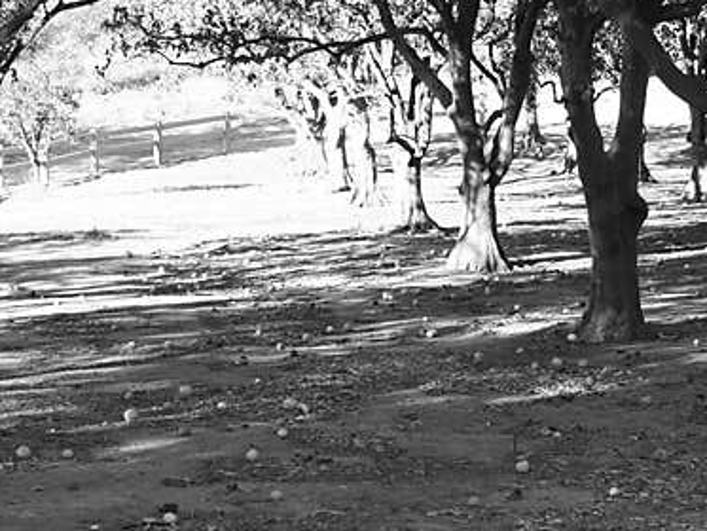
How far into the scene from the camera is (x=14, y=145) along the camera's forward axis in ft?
210

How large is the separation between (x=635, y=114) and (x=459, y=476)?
690 cm

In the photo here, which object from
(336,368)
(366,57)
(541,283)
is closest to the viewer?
(336,368)

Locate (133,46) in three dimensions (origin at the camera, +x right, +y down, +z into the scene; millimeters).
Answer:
(-3600, -3603, 26177)

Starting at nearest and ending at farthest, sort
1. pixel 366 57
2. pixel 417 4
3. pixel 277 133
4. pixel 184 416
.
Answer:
pixel 184 416, pixel 417 4, pixel 366 57, pixel 277 133

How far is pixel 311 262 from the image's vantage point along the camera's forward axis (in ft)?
97.9

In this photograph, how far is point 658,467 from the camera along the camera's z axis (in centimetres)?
1185

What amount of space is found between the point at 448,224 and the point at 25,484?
25177 mm

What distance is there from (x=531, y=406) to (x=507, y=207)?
25795mm

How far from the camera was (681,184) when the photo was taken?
44572 mm

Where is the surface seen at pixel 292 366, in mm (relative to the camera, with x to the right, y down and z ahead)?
(-658, 1111, 17248)

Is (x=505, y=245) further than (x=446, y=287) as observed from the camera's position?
Yes

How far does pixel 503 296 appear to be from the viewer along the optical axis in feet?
74.4

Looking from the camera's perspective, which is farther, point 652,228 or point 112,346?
point 652,228

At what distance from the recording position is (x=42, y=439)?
13.5 metres

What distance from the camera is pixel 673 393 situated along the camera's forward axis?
14720mm

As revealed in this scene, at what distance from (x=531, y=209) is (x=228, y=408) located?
25.3 metres

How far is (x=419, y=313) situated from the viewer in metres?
21.4

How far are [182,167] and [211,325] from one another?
43005 millimetres

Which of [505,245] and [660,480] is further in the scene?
[505,245]

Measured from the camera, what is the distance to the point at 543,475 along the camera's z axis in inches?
461

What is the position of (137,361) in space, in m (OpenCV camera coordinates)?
(-2.46, 1.10, 18.20)

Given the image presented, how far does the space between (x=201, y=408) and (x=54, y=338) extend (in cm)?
628
